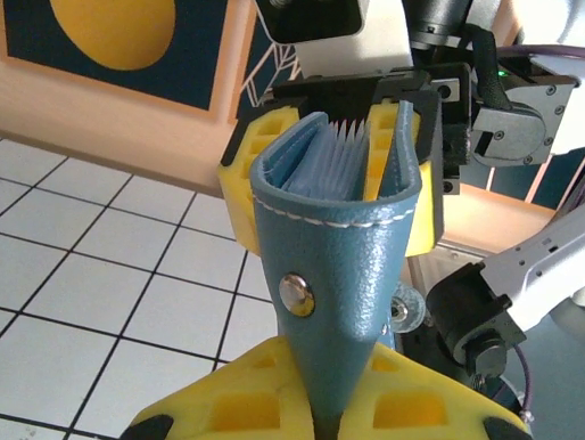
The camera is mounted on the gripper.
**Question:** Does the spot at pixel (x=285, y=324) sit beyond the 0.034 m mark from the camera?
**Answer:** Yes.

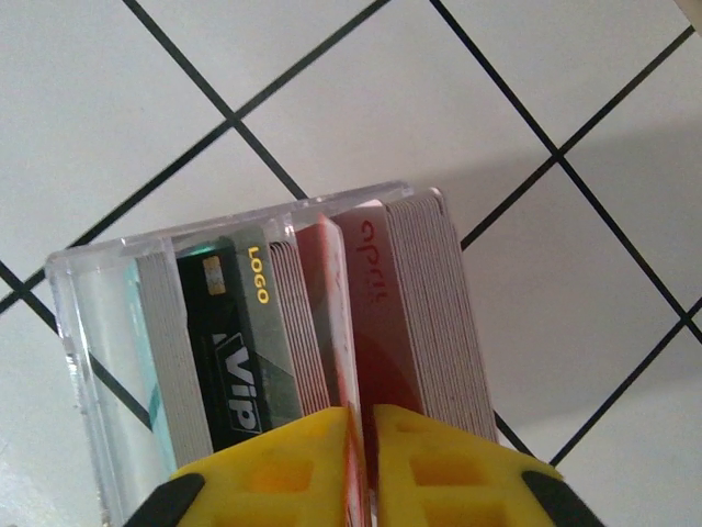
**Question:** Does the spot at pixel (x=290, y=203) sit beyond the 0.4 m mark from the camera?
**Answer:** No.

